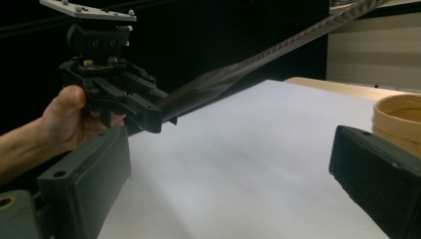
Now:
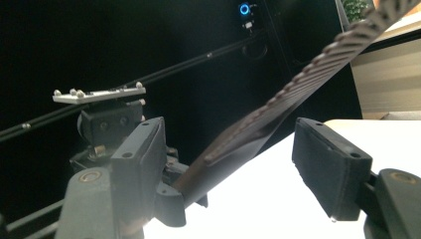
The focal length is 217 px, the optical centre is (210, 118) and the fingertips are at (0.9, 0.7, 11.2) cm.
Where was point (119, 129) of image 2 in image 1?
[108, 49]
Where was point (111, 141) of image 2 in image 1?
[100, 59]
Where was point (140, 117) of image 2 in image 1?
[126, 42]
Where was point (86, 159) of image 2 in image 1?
[76, 69]
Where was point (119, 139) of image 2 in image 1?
[105, 58]
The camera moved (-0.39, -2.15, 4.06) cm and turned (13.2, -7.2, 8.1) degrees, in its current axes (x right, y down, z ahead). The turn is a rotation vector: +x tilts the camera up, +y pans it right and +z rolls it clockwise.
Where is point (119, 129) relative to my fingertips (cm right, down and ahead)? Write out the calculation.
In image 1: (108, 49)
Lens distortion: too large to triangulate
Depth by eye ≈ 21.0 cm
Right of the camera = (x − centre x) × depth ÷ focal length = (119 − 210) × 21.0 ÷ 217 = -8.8 cm
Down from the camera = (y − centre y) × depth ÷ focal length = (129 − 118) × 21.0 ÷ 217 = 1.1 cm
From the fingertips = (right, down, depth) − fingertips = (-8.8, 1.1, 21.0) − (0.9, 0.7, 11.2) = (-9.7, 0.4, 9.8) cm
Between the fingers? no
